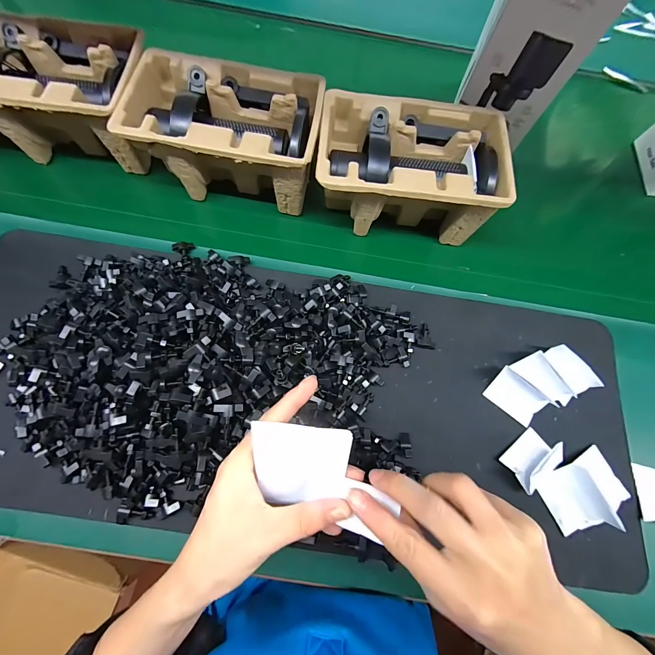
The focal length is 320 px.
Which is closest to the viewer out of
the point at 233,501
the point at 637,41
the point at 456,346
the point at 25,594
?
the point at 233,501

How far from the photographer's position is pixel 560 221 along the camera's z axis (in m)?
0.691

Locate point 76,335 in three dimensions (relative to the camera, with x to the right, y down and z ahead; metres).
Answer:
(-0.241, 0.008, 0.306)

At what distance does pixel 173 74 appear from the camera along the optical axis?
398mm

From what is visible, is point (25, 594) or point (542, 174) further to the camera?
point (542, 174)

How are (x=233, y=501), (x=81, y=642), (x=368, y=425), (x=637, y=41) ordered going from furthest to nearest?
(x=637, y=41), (x=368, y=425), (x=81, y=642), (x=233, y=501)

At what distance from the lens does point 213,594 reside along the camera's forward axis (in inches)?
7.58

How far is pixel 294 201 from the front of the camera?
422 mm

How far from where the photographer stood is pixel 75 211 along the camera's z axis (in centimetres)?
58.8

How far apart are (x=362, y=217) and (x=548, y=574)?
1.224 feet

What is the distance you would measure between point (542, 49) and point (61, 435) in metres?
0.690

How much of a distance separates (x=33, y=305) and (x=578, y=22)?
72.9 cm

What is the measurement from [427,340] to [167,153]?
0.382 m

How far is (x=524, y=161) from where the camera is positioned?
1.298 metres

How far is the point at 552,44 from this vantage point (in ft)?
1.249

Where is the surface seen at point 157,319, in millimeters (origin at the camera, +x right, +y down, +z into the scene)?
(-164, -7, 308)

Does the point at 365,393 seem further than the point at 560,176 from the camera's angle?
No

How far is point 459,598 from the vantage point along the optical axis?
164mm

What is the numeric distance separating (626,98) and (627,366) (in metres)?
1.080

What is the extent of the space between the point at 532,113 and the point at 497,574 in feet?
1.792

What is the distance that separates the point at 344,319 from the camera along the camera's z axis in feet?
1.200

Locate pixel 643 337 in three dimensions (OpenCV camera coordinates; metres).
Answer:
(0.435, 0.014, 0.439)

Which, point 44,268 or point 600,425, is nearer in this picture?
point 600,425
